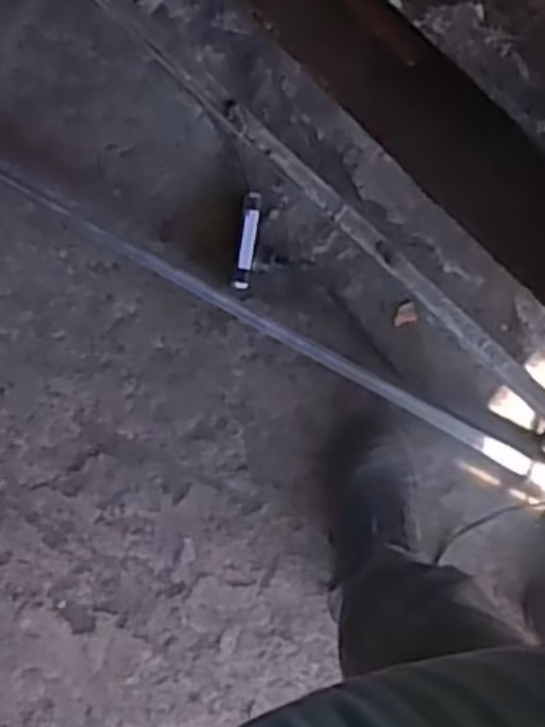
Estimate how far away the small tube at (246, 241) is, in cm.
121.0
